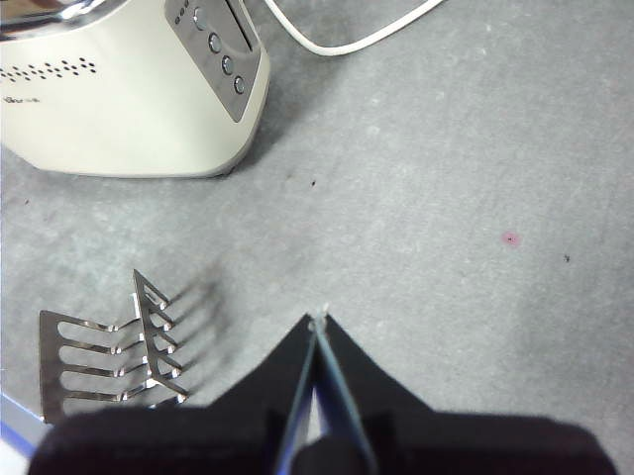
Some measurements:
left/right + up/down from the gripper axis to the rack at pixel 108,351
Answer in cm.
left by 17.5 cm, then down by 14.7 cm
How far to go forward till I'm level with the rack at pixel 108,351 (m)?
0.191 m
